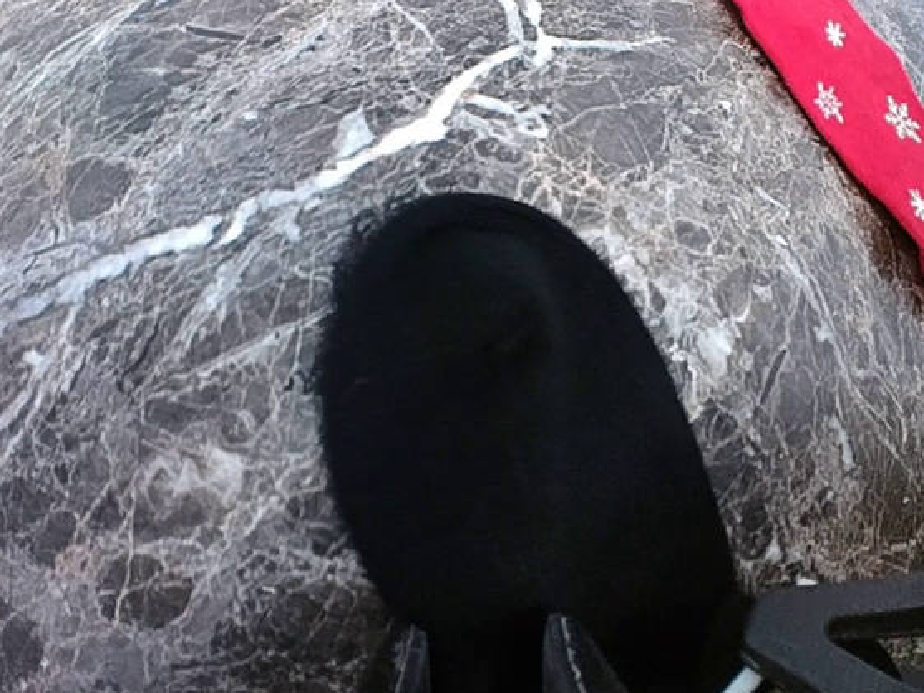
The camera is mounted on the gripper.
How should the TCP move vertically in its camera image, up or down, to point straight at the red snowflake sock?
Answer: up
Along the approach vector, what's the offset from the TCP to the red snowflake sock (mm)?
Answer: 123 mm
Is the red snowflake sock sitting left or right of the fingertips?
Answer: right
